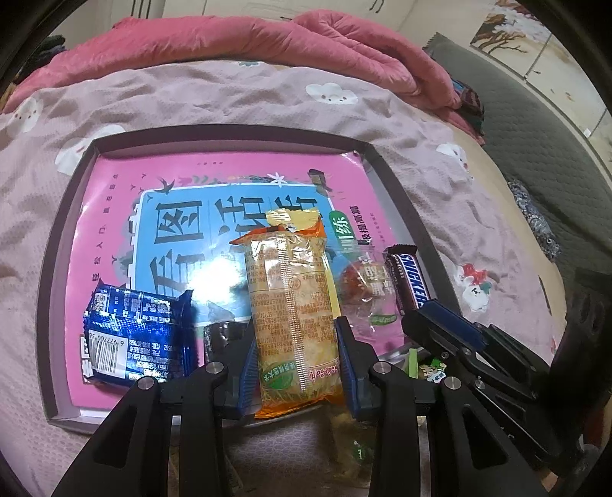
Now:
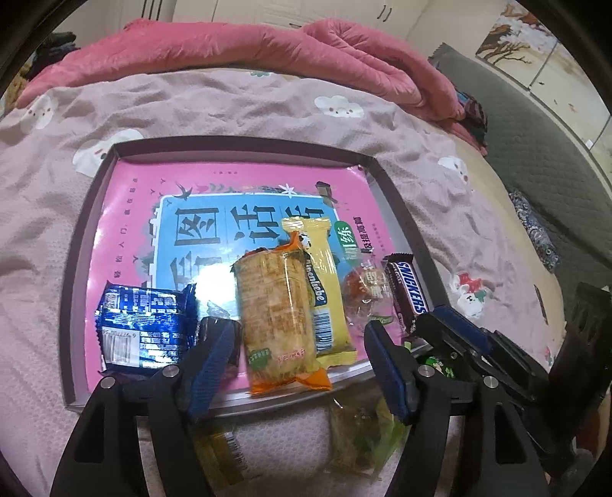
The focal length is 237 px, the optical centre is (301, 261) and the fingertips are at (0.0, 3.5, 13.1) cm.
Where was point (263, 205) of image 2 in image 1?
[250, 196]
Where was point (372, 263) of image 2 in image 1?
[371, 256]
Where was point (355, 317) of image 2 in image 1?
[355, 317]
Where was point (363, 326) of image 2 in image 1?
[362, 327]
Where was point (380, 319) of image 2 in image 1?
[382, 318]
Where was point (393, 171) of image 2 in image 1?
[390, 158]
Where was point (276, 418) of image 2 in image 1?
[269, 431]
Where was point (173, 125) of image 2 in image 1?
[156, 118]
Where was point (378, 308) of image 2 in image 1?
[380, 306]
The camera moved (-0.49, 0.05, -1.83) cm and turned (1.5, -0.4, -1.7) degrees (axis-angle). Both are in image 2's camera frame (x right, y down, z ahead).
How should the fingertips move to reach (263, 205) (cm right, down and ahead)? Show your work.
Same point in image 1: (250, 196)
Lens distortion: small
Corrected for the turn = (250, 196) rotated by (-1.5, 0.4, 1.7) degrees = (254, 201)
Shift in x = 254 - 263 = -9 px, too small to triangulate
Depth by eye ≈ 20.7 cm
Right of the camera ≈ -3.4 cm
Down from the camera ≈ -5.1 cm
Offset = (right, down, depth) - fingertips = (-3.4, -5.1, 20.7) - (0.0, 3.5, 13.1) = (-3.4, -8.6, 7.6) cm
If I closed now, would that point be between the fingertips? no
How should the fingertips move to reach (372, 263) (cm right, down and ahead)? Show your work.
Same point in image 1: (371, 256)
Lens distortion: small
Corrected for the turn = (371, 256) rotated by (-1.5, 0.4, 1.7) degrees = (373, 264)
Shift in x = 373 - 372 = 1 px, too small to triangulate
Depth by eye ≈ 17.6 cm
Right of the camera ≈ 5.5 cm
Down from the camera ≈ 0.1 cm
Offset = (right, down, depth) - fingertips = (5.5, 0.1, 17.6) - (0.0, 3.5, 13.1) = (5.5, -3.4, 4.5) cm
If I closed now, would that point be between the fingertips? no
